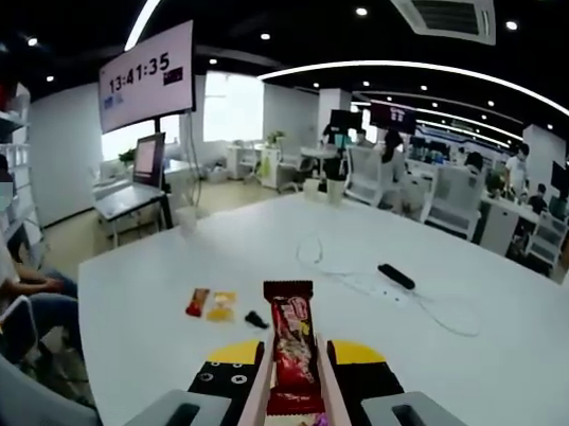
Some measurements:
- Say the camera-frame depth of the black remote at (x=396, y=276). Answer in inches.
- Estimated at 19.6 in.
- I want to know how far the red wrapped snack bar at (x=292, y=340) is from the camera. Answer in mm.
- Roughly 118 mm.
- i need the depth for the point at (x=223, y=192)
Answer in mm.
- It's 4034 mm away.
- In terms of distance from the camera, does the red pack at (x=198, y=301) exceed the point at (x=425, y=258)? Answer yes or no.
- No.
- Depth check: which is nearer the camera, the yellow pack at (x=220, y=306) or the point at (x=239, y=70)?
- The yellow pack at (x=220, y=306) is closer.
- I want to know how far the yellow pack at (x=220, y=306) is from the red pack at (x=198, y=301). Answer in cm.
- Close to 5.4 cm.
